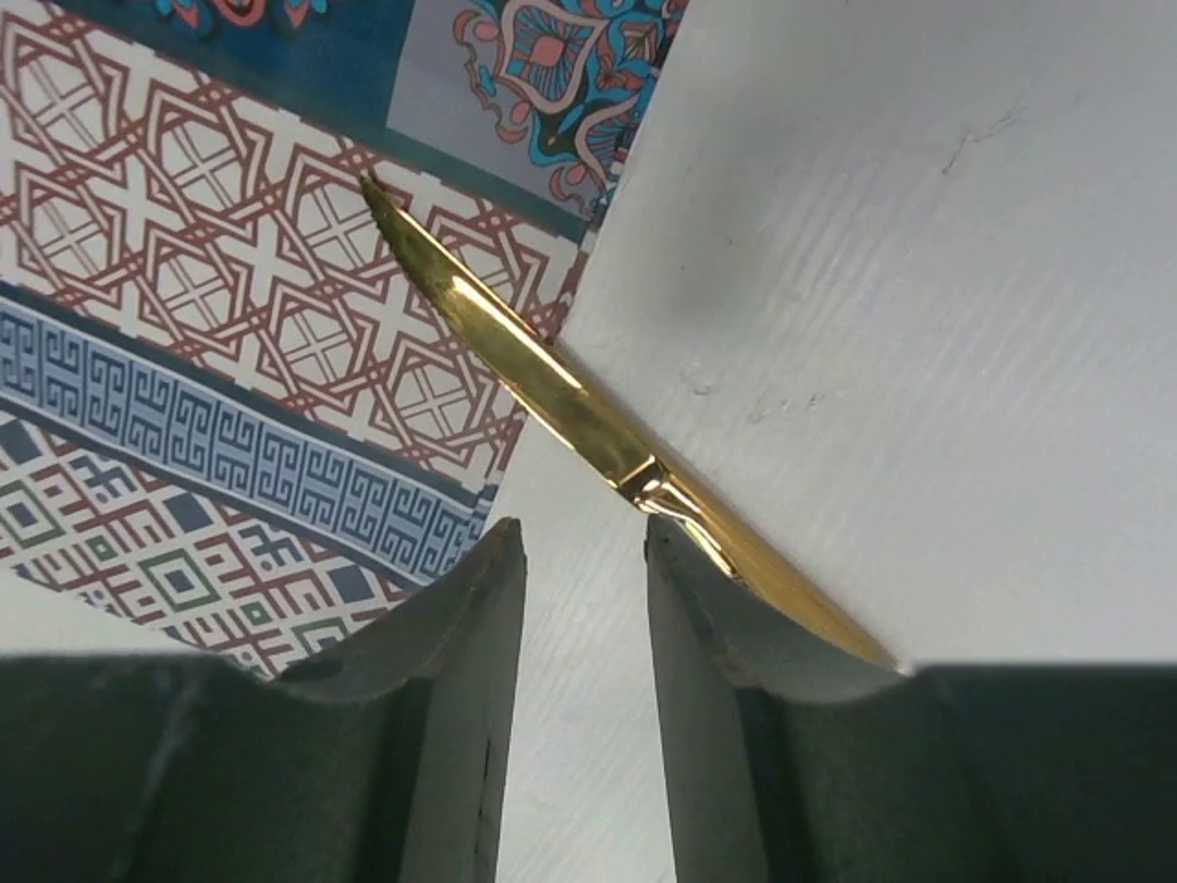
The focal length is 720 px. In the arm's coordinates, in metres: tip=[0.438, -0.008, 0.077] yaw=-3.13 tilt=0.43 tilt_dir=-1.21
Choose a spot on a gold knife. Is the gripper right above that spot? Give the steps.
Gold knife: pixel (545, 381)
Going straight down, the gripper lands at: (617, 423)
Error right in the picture ~ -0.020 m
Error up in the picture ~ 0.010 m
Picture right, in the arm's axes = (cos(yaw), sin(yaw)) = (cos(-3.13), sin(-3.13)) = (-1.000, -0.012)
Picture up, in the arm's axes = (-sin(yaw), cos(yaw)) = (0.012, -1.000)
Move = error right * picture right + error up * picture up = -0.020 * (-1.000, -0.012) + 0.010 * (0.012, -1.000) = (0.020, -0.010) m
Target = tip + move = (0.438, -0.008) + (0.020, -0.010) = (0.458, -0.018) m
Distance to move = sqrt(0.020**2 + (-0.010)**2) = 0.022 m
Lined up (within 0.02 m)? 0.022 >= 0.02, so no
